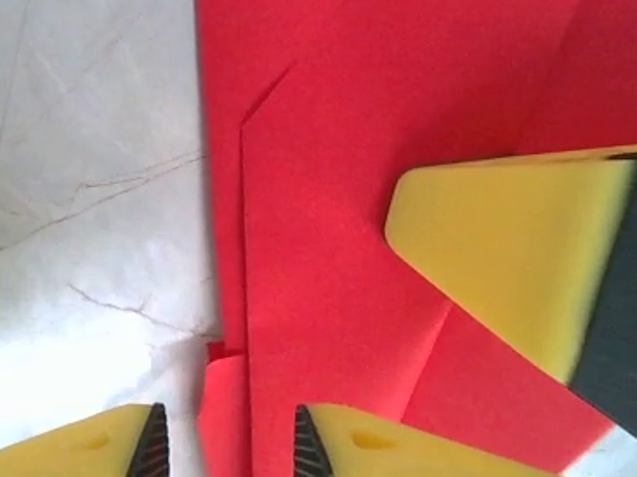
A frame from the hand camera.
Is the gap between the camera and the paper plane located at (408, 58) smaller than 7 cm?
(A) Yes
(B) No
B

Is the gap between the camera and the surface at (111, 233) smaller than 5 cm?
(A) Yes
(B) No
B

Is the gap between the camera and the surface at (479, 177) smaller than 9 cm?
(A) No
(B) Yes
A

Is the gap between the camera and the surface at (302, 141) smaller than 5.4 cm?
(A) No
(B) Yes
A

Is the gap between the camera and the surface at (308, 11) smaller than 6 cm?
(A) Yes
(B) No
B

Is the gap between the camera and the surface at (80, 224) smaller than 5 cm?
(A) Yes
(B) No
B

